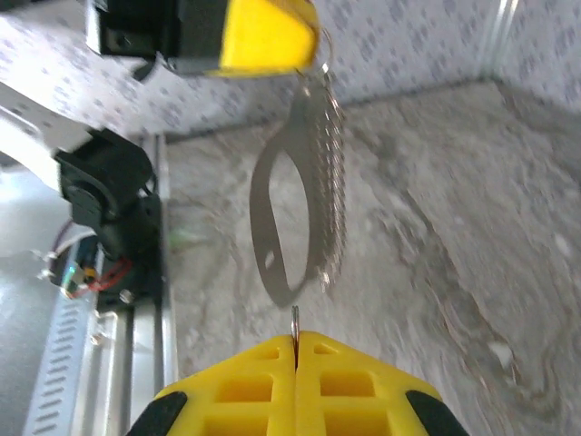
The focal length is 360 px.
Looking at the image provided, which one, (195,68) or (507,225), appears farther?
(507,225)

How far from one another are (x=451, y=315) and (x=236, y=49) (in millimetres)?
322

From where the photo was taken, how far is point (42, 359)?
35.0cm

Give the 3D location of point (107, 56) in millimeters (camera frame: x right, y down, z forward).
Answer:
(-92, -81, 176)

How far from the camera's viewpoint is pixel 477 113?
2.179ft

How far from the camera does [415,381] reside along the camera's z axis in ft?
0.22

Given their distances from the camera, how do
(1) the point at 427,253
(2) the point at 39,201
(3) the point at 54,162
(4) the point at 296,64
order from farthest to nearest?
(2) the point at 39,201 > (1) the point at 427,253 > (3) the point at 54,162 > (4) the point at 296,64

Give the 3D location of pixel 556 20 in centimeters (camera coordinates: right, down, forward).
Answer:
(48.8, -36.5, 64.9)

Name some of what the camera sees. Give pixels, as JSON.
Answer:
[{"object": "keyring", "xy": [289, 226]}]

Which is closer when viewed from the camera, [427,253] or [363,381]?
[363,381]

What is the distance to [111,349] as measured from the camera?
1.154 feet

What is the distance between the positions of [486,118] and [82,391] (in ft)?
2.38

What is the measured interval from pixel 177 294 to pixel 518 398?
34.0 cm

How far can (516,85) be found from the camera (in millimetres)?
757

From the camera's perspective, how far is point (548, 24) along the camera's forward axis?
0.66 meters

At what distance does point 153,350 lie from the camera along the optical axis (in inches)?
13.69

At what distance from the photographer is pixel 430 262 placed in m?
0.41

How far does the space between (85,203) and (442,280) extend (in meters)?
0.38
